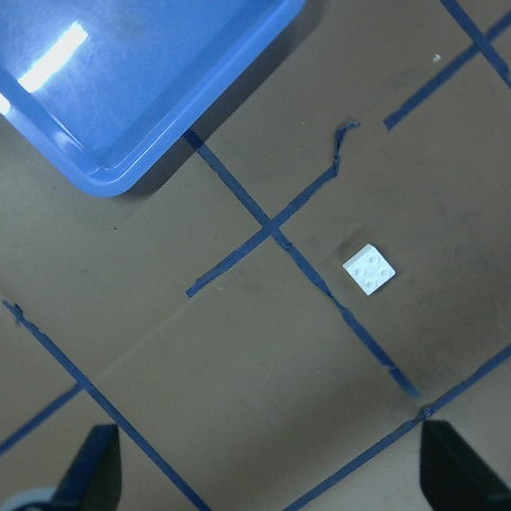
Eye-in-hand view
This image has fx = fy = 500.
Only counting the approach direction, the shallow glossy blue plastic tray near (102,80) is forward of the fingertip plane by 0.30 m.
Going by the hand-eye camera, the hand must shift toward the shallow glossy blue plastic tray up.
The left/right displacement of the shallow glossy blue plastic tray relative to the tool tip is 0.13 m to the left.
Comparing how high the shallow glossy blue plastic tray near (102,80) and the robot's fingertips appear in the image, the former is higher.
